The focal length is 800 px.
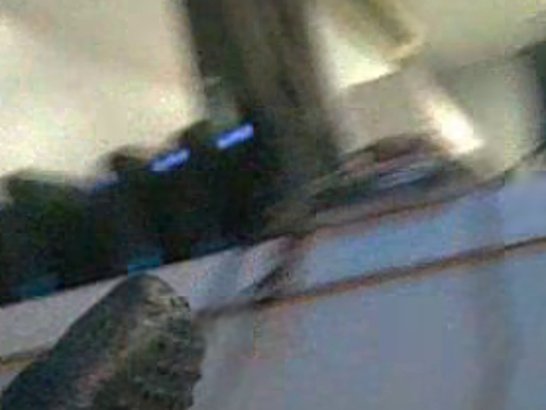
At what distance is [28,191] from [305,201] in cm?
29.1

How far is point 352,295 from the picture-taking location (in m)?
0.51

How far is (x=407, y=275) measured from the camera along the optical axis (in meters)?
0.49

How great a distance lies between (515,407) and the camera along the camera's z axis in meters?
0.46

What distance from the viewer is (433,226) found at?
482mm

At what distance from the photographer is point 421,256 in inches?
19.11

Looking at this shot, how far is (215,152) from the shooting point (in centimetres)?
61.7

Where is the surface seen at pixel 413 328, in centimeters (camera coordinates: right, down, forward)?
(8.8, 7.7, 48.7)

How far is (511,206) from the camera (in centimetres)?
46.6

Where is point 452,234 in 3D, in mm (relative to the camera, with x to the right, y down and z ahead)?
(110, 18, 477)

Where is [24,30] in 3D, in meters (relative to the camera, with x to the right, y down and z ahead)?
(-0.283, -0.201, 0.985)

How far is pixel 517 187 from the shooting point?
465mm

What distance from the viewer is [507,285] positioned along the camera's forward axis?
1.528 feet
